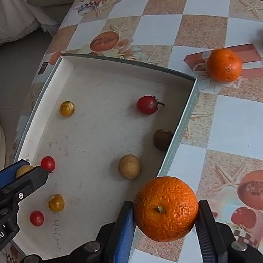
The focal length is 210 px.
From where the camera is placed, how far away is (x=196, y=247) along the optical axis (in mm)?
184

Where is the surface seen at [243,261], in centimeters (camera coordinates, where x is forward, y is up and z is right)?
(5.3, -4.4, 3.7)

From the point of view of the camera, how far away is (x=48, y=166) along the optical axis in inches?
10.43

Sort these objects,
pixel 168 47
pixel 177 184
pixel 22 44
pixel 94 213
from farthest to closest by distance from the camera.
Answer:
pixel 22 44, pixel 168 47, pixel 94 213, pixel 177 184

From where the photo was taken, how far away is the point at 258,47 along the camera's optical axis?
0.213 metres

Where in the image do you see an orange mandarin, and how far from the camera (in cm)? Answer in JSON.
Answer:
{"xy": [166, 208], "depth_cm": 9.6}

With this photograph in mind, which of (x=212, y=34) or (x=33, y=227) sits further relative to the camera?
(x=33, y=227)

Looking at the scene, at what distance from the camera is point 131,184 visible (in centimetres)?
22.8

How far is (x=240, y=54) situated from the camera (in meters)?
0.220

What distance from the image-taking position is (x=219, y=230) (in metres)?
0.075

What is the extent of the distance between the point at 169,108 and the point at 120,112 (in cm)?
6.1

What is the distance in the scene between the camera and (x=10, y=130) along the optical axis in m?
1.299

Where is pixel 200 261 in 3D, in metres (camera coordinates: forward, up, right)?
(0.179, -0.136, 0.068)

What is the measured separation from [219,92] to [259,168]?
96 mm

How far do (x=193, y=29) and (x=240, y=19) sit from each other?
69 mm

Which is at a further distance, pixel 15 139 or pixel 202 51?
pixel 15 139

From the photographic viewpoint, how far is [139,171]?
0.706 feet

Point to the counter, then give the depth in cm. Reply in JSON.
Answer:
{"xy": [237, 134], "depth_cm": 19.9}

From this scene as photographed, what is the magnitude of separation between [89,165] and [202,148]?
0.137 meters
